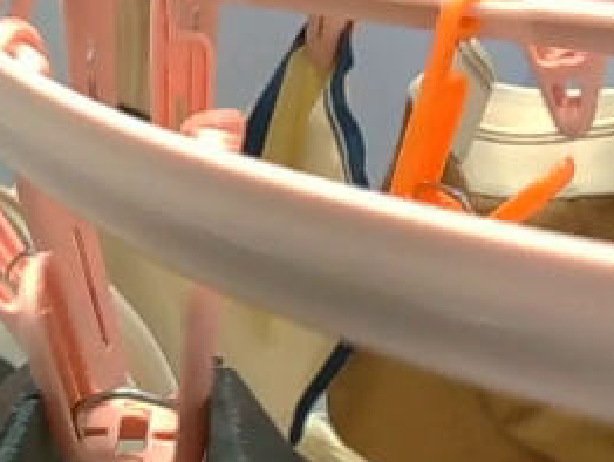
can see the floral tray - nope
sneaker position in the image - not found
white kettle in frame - nope
